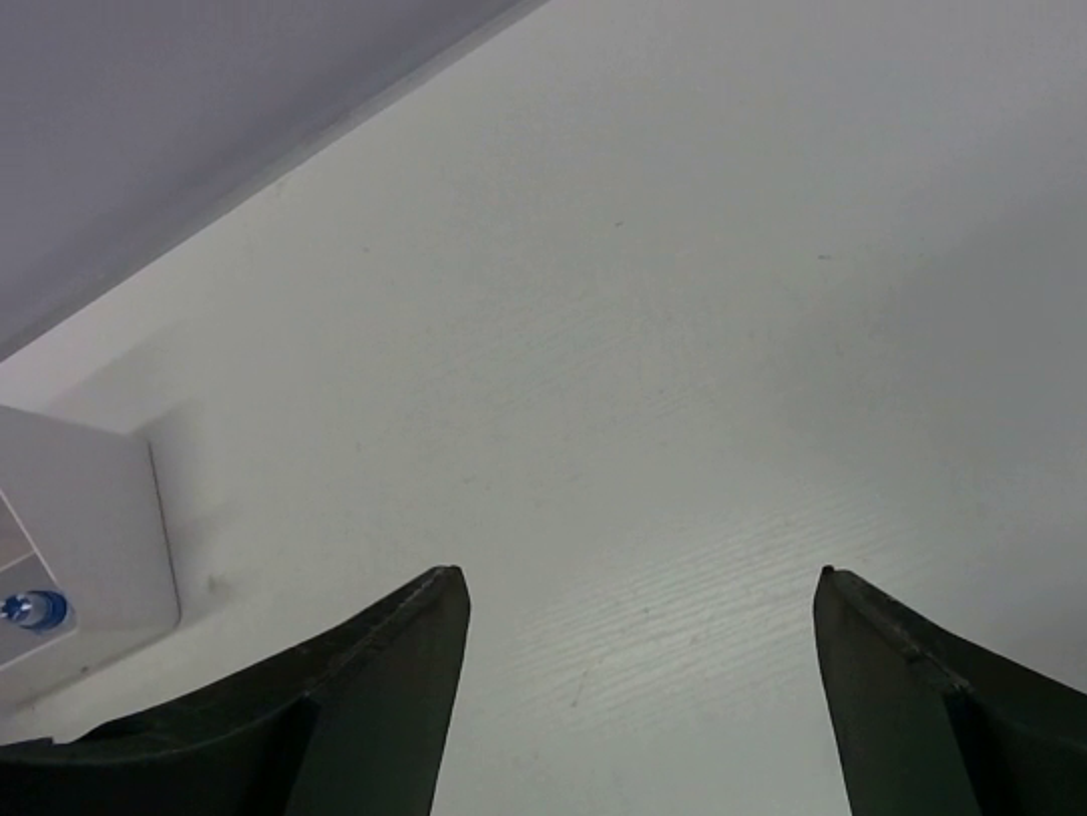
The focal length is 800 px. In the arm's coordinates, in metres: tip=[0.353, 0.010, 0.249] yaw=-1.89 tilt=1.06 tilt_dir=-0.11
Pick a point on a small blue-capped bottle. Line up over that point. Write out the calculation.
Small blue-capped bottle: at (37, 609)
Going straight down, the gripper lands at: (830, 600)
Offset right in the image ~ -0.413 m
Offset up in the image ~ -0.003 m
Image right, in the arm's axes = (cos(yaw), sin(yaw)) = (cos(-1.89), sin(-1.89)) = (-0.314, -0.949)
Image up, in the arm's axes = (-sin(yaw), cos(yaw)) = (0.949, -0.314)
Move = offset right * image right + offset up * image up = -0.413 * (-0.314, -0.949) + (-0.003) * (0.949, -0.314) = (0.127, 0.393) m
Goal = tip + move = (0.353, 0.010) + (0.127, 0.393) = (0.480, 0.403) m
Distance to move = sqrt(0.127**2 + 0.393**2) = 0.413 m
Lined up already (within 0.02 m)? 0.413 >= 0.02, so no
